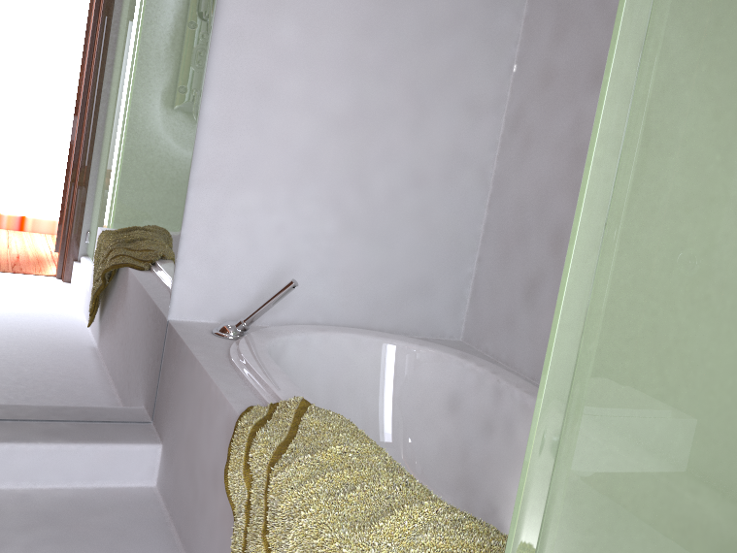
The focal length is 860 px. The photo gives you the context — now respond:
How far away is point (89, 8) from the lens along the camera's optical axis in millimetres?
2344

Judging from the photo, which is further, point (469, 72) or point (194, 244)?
point (469, 72)

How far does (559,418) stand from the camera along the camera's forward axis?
1.02 meters

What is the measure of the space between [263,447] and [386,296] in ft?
4.19

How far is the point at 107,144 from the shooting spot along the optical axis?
2.44 meters

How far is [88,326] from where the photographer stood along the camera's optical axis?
99.7 inches

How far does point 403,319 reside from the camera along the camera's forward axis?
9.76 feet

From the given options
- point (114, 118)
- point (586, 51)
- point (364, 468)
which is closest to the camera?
point (364, 468)

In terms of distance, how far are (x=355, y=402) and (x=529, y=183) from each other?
903 millimetres

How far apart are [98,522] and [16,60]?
1236 mm

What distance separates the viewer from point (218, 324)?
2.70 m

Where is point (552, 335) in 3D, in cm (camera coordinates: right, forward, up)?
(21, 99, -7)

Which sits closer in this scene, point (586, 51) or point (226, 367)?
point (226, 367)

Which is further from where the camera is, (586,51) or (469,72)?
(469,72)

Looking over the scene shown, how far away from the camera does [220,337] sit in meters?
2.55

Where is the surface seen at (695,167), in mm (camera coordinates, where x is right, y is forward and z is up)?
(331, 859, 111)

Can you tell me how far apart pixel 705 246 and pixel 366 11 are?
6.69ft

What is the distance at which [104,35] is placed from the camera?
2.37 metres

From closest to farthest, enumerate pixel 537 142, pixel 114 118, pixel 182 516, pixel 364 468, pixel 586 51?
pixel 364 468 < pixel 182 516 < pixel 114 118 < pixel 586 51 < pixel 537 142

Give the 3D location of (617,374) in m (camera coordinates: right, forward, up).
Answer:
(0.27, 0.94, -0.11)

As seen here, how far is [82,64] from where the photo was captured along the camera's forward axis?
7.77ft

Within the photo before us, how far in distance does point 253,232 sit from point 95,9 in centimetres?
79

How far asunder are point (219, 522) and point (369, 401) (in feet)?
2.83
